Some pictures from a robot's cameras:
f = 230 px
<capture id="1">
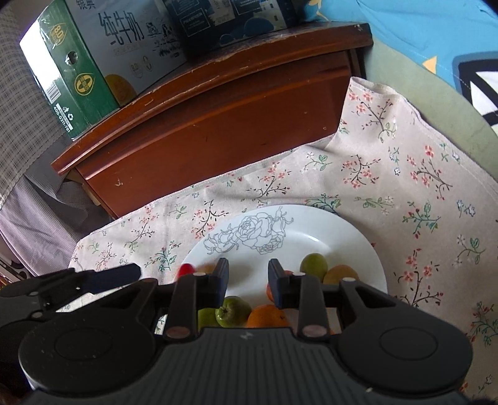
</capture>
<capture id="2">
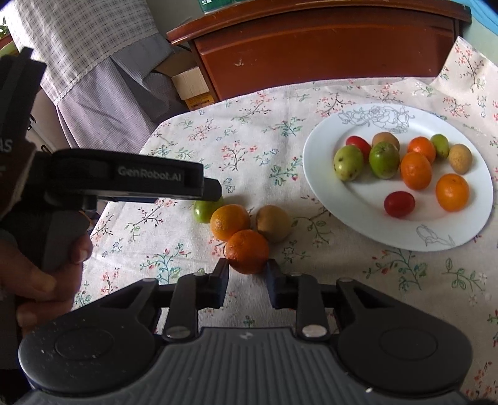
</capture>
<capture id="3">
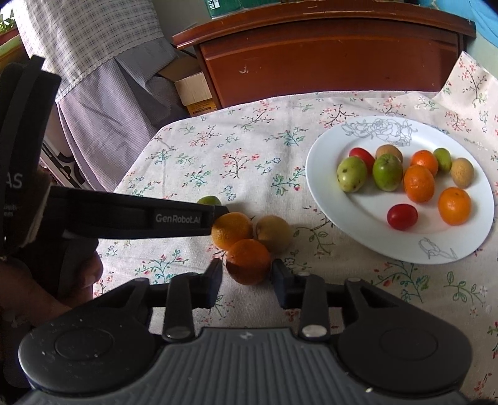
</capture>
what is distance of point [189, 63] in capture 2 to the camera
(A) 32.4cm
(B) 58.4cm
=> (B) 58.4cm
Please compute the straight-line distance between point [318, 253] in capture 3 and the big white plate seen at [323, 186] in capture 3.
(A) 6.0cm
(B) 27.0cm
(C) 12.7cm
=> (A) 6.0cm
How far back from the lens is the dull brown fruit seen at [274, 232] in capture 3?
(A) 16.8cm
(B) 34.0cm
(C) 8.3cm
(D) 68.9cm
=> (A) 16.8cm
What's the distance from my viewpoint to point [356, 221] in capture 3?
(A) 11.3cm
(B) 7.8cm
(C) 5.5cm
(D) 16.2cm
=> (D) 16.2cm
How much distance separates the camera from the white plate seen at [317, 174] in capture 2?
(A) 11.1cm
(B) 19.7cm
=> (B) 19.7cm
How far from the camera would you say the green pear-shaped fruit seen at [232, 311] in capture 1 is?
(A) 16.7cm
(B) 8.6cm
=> (A) 16.7cm
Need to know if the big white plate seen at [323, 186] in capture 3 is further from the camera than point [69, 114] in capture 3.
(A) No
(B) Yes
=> (A) No
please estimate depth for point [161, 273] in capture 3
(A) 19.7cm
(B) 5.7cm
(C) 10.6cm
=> (A) 19.7cm
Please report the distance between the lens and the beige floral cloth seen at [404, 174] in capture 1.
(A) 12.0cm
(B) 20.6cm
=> (B) 20.6cm
